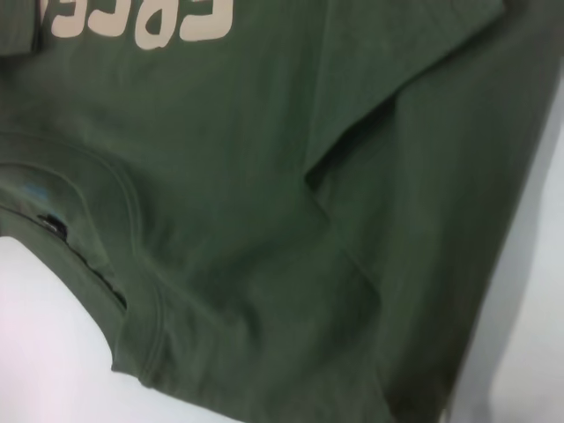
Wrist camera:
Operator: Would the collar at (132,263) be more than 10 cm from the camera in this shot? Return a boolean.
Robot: true
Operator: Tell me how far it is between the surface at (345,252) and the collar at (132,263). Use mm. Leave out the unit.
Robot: 133
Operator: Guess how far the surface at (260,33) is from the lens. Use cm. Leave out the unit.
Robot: 25.2
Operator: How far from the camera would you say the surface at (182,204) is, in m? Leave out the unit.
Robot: 0.276
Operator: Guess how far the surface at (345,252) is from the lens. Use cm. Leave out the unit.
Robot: 22.3
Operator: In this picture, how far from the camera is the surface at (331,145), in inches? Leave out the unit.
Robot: 8.8
